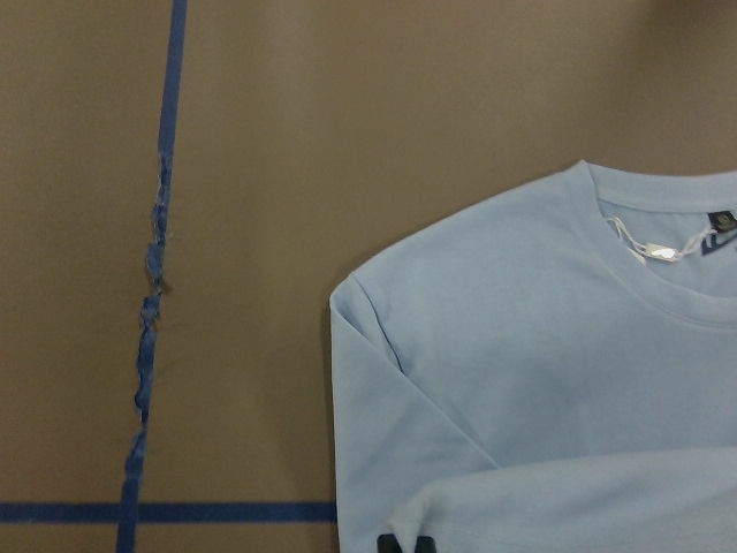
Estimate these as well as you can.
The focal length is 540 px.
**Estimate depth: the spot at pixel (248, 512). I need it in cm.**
28.5 cm

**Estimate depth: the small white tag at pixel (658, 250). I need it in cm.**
33.0 cm

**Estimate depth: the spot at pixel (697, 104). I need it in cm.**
36.1 cm

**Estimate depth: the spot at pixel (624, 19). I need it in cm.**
37.6 cm

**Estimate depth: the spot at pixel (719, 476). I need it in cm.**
24.3 cm

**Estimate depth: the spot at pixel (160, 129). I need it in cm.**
34.0 cm

